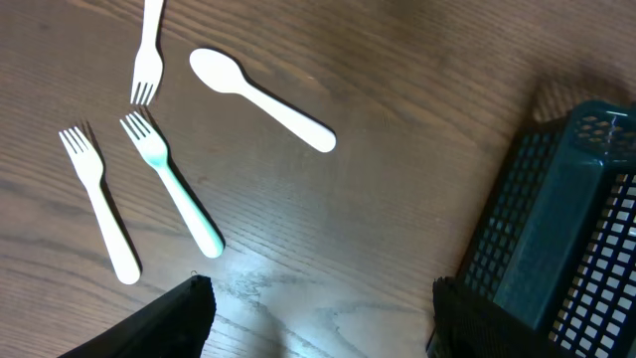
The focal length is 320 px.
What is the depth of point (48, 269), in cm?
32.6
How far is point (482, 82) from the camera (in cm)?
32.4
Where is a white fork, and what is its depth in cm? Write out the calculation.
Location: (84, 157)
Opposite edges: (72, 129), (135, 281)
Span in the image = sqrt((135 - 72)^2 + (281 - 129)^2) = 165 px
Real span: about 16.4 cm
Depth = focal length * real span / span in the image = 320 * 16.4 / 165 = 31.8 cm
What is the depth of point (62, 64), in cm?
31.2
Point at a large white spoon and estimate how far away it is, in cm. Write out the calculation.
Location: (215, 68)
Opposite edges: (192, 54), (332, 147)
Span in the image = sqrt((332 - 192)^2 + (147 - 54)^2) = 168 px
Real span: about 16.4 cm
Depth = focal length * real span / span in the image = 320 * 16.4 / 168 = 31.2 cm
